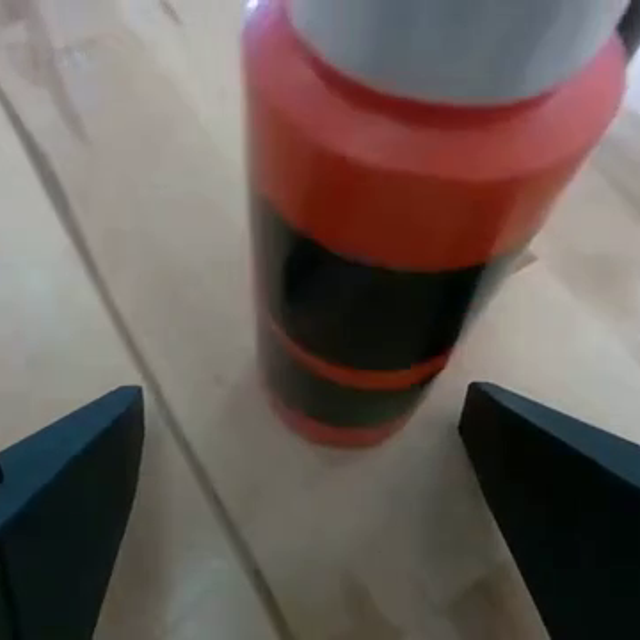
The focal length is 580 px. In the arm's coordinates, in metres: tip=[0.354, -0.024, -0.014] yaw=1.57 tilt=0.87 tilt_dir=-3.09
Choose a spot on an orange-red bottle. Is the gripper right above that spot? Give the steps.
Orange-red bottle: at (411, 232)
Where the gripper would land: (320, 414)
Offset right in the image ≈ 0.006 m
Offset up in the image ≈ -0.007 m, after correcting for the viewing angle (in raw pixels, the point is above the landing spot)
Image right, in the arm's axes = (cos(yaw), sin(yaw)) = (cos(1.57), sin(1.57)) = (0.001, 1.000)
Image up, in the arm's axes = (-sin(yaw), cos(yaw)) = (-1.000, 0.001)
Move = offset right × image right + offset up × image up = 0.006 × (0.001, 1.000) + (-0.007) × (-1.000, 0.001) = (0.007, 0.006) m
Target = tip + move = (0.354, -0.024) + (0.007, 0.006) = (0.361, -0.018) m
Distance to move = √(0.007² + 0.006²) = 0.009 m
Lined up (within 0.02 m)? 0.009 < 0.02, so yes
